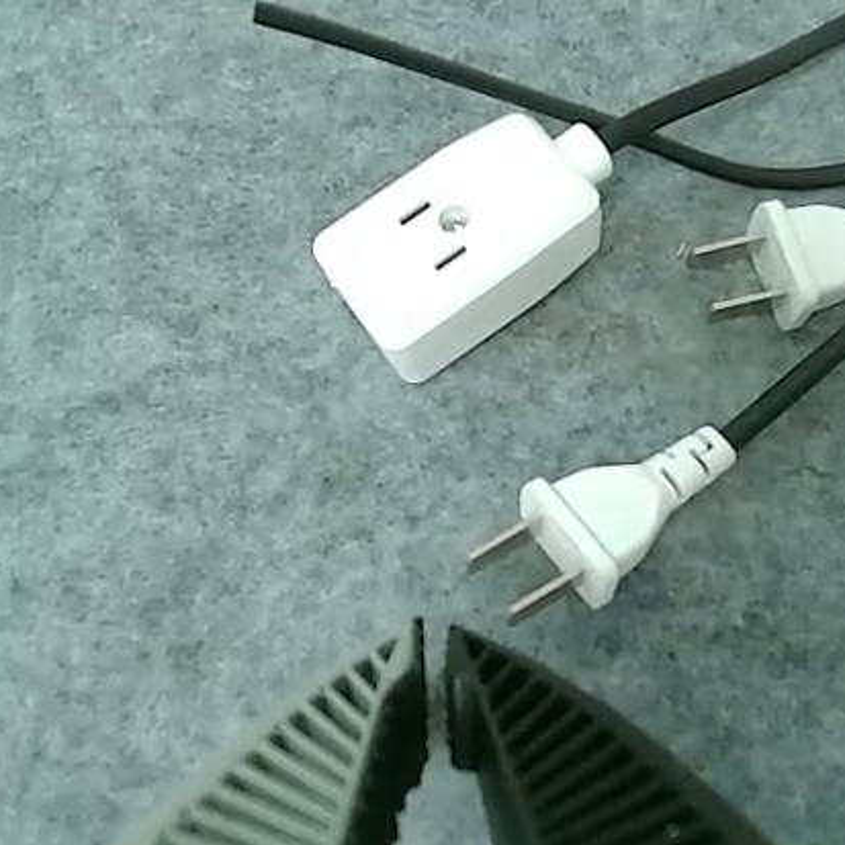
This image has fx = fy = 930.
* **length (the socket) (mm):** 50
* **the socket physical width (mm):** 29
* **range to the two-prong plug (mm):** 142
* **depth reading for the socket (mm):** 150
